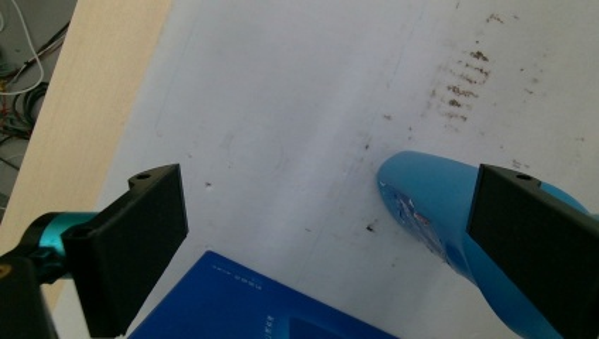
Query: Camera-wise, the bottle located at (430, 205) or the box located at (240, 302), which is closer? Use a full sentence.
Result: Looking at the bottle located at (430, 205) and the box located at (240, 302), what sits nearer the lens is the bottle.
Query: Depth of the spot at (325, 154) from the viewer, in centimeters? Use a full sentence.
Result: The spot at (325, 154) has a depth from the camera of 28.1 cm.
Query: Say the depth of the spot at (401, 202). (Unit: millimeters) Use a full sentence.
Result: Along the camera's viewing axis, the spot at (401, 202) is 219 mm out.
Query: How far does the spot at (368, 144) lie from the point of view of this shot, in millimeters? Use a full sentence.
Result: The spot at (368, 144) has a depth from the camera of 278 mm.
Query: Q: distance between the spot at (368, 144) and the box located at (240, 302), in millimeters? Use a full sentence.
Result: distance from the spot at (368, 144) to the box located at (240, 302) is roughly 170 mm
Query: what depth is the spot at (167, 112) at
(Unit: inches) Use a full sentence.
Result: The camera is separated from the spot at (167, 112) by 11.0 in.
